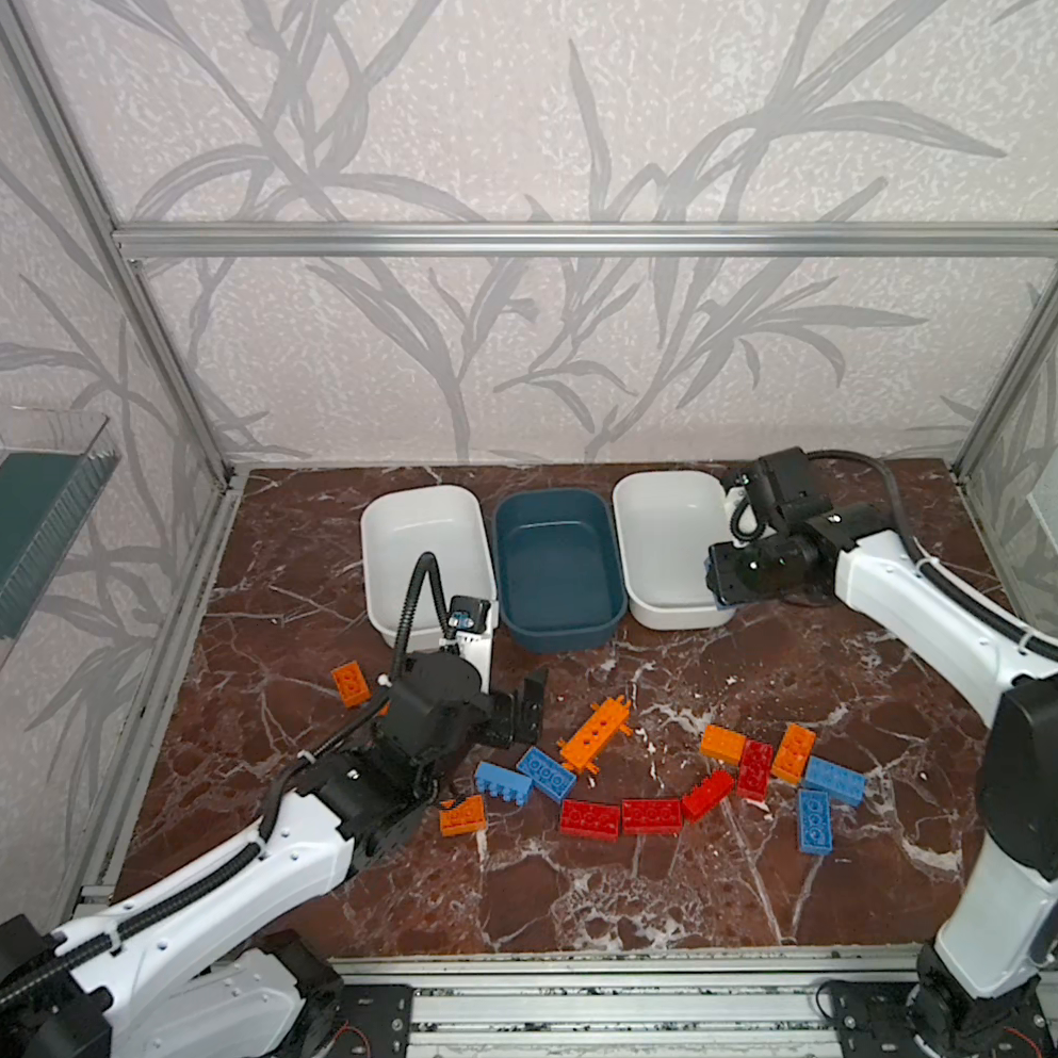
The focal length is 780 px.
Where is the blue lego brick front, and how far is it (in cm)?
(815, 820), 86.3 cm
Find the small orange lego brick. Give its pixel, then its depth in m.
(346, 678), 0.974 m
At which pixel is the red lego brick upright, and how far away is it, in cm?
(757, 760), 91.3 cm
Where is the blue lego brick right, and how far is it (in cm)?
(826, 778), 89.0 cm
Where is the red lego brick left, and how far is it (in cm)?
(581, 820), 86.4 cm
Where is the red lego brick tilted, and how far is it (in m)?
(701, 799), 0.876 m
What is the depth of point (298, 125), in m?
0.876
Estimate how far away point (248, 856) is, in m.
0.515
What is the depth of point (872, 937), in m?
0.808
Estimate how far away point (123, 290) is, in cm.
98.7
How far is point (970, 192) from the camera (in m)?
0.940
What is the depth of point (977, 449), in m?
1.216
